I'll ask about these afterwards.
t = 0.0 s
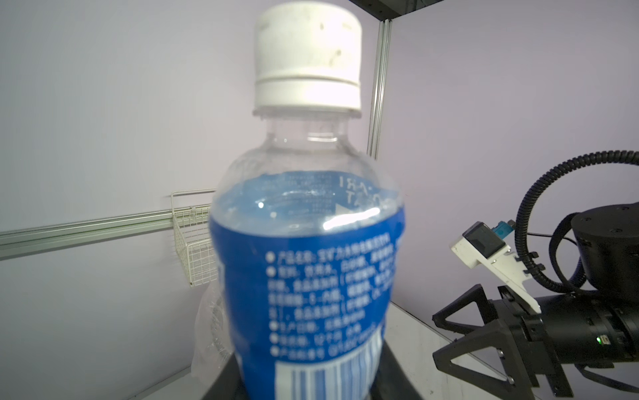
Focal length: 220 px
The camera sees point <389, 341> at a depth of 68.9cm.
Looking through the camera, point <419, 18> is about 72.2cm away.
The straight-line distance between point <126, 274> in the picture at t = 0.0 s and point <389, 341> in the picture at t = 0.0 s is 71.5cm.
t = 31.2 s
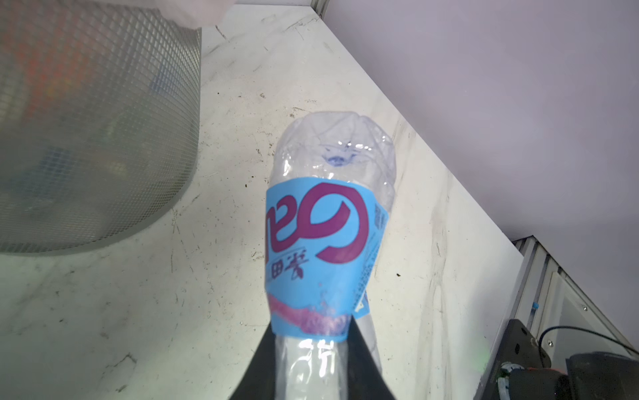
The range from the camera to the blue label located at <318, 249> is 7.4cm.
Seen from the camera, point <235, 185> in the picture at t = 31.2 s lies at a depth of 28.2cm.
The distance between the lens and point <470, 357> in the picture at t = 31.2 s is 29.6cm.
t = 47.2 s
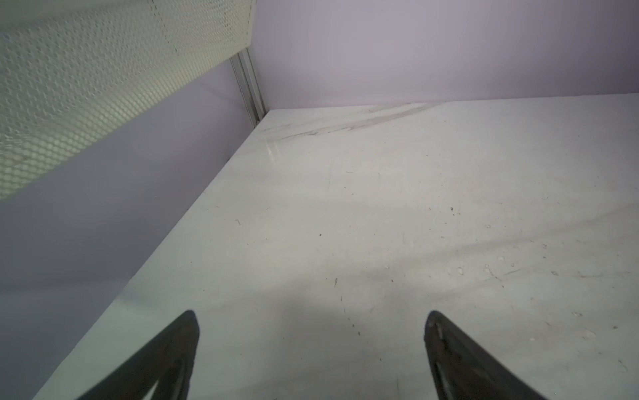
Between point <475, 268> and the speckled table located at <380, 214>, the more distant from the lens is the speckled table located at <380, 214>.
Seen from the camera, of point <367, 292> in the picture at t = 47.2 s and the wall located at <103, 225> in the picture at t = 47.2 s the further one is the wall located at <103, 225> in the picture at t = 47.2 s.
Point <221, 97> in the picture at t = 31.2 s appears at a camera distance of 33.5cm.
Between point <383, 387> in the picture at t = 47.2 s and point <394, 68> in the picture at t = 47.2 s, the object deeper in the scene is point <394, 68> in the picture at t = 47.2 s.
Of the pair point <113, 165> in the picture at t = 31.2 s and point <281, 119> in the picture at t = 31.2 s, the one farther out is point <281, 119> in the picture at t = 31.2 s.
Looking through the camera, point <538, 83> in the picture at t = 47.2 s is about 33.8cm away.
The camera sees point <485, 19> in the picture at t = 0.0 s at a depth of 59.9cm.
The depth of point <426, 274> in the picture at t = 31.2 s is 32.9cm.
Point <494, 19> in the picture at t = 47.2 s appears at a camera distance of 30.8cm.
